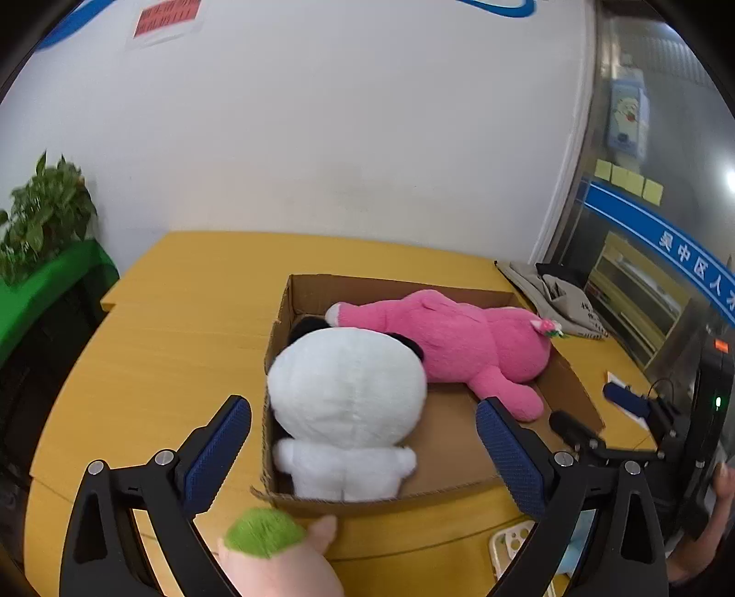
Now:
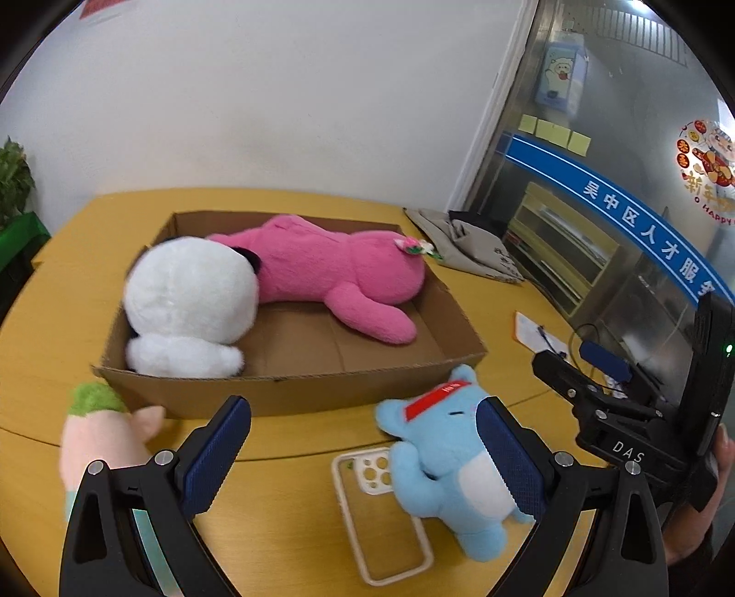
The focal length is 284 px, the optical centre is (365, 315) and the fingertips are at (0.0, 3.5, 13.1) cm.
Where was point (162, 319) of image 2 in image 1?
[343, 434]
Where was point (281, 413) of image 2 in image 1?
[444, 502]
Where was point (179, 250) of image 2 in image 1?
[356, 350]
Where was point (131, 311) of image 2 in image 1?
[288, 415]
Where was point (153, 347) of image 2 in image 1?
[326, 459]
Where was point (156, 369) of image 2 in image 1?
[329, 481]
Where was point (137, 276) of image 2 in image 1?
[300, 380]
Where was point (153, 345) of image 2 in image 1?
[327, 458]
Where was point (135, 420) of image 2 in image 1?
[312, 537]
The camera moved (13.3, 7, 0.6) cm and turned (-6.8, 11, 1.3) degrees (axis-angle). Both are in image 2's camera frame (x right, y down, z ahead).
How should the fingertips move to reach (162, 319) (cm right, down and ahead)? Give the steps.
Match in image 1: (343, 434)
Lens distortion: too large to triangulate
Depth by eye ≈ 21.8 cm
Right of the camera ≈ -19.2 cm
Down from the camera ≈ 0.4 cm
From the fingertips = (right, down, depth) - fingertips = (-19.2, 0.4, 21.8) - (0.0, 3.5, 13.1) = (-19.2, -3.1, 8.7) cm
Would the fingertips close on that exact spot? no
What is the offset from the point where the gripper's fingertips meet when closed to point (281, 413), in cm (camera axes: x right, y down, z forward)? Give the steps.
Match in image 1: (444, 502)
Lens distortion: too large to triangulate
Depth by eye ≈ 28.9 cm
Right of the camera ≈ -9.3 cm
Down from the camera ≈ 10.7 cm
From the fingertips = (right, down, depth) - fingertips = (-9.3, 10.7, 28.9) - (0.0, 3.5, 13.1) = (-9.3, 7.2, 15.8) cm
Would the fingertips close on that exact spot? no
